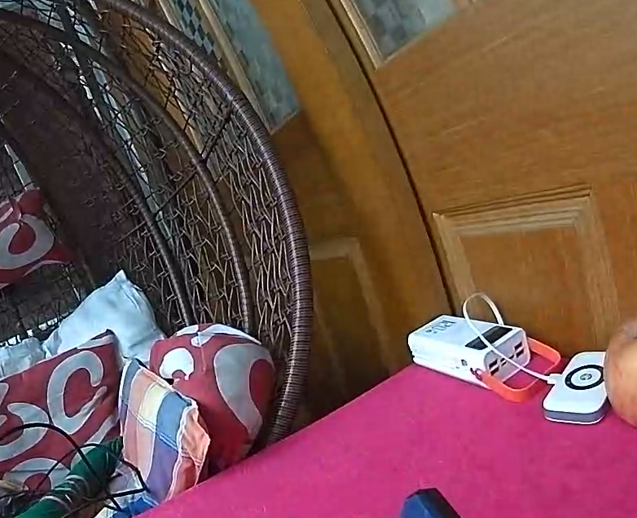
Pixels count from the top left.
Quick one: depth of the white power bank seen at column 468, row 347? Answer in a sentence.
The distance from the camera to the white power bank seen at column 468, row 347 is 19.3 inches.
Find the real distance, not the image one, between the point at column 324, row 460 and the white power bank seen at column 468, row 347. Answer in a sentence.
The direct distance between the point at column 324, row 460 and the white power bank seen at column 468, row 347 works out to 7.2 inches.
Find the real distance, not the image one, between the point at column 45, row 369 and the point at column 570, row 138. Answer in a sentence.
Taking depth into account, the point at column 45, row 369 and the point at column 570, row 138 are 35.5 inches apart.
Tell me how far into the scene the point at column 570, row 138 sits, measured from the camera. Answer in a sentence.
The point at column 570, row 138 lies at roughly 15.8 inches from the camera.
Straight-line distance, the point at column 214, row 139 to the point at column 51, row 303? Answer in a sentence.
The segment joining the point at column 214, row 139 and the point at column 51, row 303 has a length of 22.6 inches.
What's the range from the camera to the point at column 51, row 303? Answer in a sentence.
Measured from the camera, the point at column 51, row 303 is 39.2 inches away.
Which is farther away in this picture, the point at column 204, row 395 or the point at column 214, row 139? Answer in a sentence.
When the point at column 204, row 395 and the point at column 214, row 139 are compared by camera distance, the farther is the point at column 214, row 139.
Say the depth of the point at column 432, row 124. Answer in a sentence.
In this image, the depth of the point at column 432, row 124 is roughly 21.7 inches.
